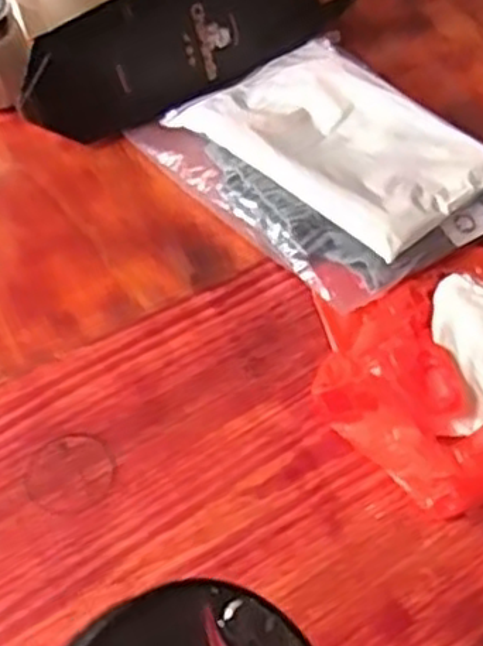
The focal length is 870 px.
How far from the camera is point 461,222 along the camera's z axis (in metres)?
0.891

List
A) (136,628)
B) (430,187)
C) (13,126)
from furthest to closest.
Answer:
(13,126) → (430,187) → (136,628)

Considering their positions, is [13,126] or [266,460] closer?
[266,460]

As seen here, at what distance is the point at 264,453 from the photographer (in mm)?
779

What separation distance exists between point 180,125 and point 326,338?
0.303 meters

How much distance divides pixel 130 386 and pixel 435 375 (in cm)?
28.0

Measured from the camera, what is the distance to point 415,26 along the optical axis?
110.1 centimetres

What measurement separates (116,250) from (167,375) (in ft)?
0.535

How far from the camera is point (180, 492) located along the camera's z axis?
2.492ft

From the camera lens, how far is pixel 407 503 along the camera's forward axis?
748mm

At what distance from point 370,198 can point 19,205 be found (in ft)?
1.216

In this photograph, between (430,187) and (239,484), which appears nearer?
(239,484)

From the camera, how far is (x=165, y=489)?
0.763m

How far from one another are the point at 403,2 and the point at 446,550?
73.7 cm

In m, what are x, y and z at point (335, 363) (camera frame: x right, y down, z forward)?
(0.086, 0.037, 0.783)

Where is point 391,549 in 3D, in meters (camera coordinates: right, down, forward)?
(0.128, 0.191, 0.728)

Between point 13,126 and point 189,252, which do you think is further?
point 13,126

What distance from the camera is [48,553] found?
736 millimetres

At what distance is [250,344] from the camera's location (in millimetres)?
844

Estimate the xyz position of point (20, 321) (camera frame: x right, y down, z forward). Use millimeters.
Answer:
(-207, -1, 867)

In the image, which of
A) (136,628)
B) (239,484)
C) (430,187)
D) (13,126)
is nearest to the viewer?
(136,628)

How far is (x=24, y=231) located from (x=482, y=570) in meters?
0.564

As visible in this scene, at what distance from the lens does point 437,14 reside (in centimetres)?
111.7
